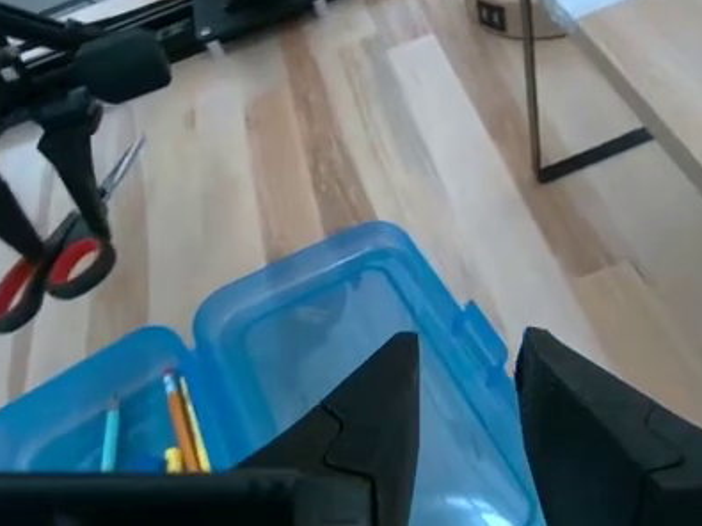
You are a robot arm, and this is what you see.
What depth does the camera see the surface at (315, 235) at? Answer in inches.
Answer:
15.6in
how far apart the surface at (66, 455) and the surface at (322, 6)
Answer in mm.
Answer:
415mm
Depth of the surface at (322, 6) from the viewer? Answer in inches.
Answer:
21.0in
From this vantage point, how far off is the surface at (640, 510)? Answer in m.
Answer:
0.057m
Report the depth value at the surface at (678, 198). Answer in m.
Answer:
0.322m
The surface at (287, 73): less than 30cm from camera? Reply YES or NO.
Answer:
NO
